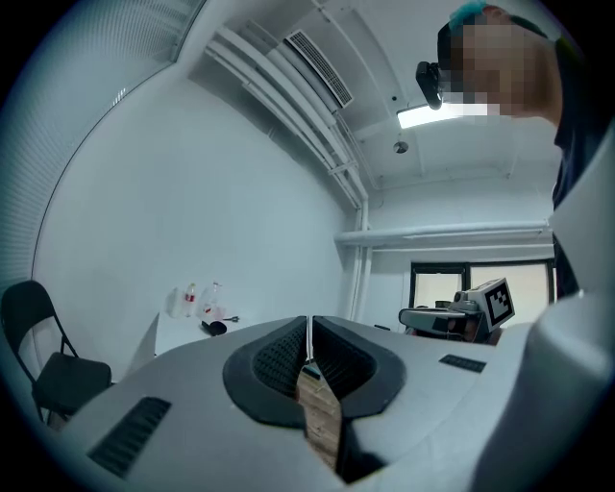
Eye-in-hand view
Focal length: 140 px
The distance from the camera to pixel 302,300 is 1.78 m.
The range from the camera to pixel 359,129 is 1.66 m.
The z-distance from the camera to pixel 391,199 is 2.39 m.
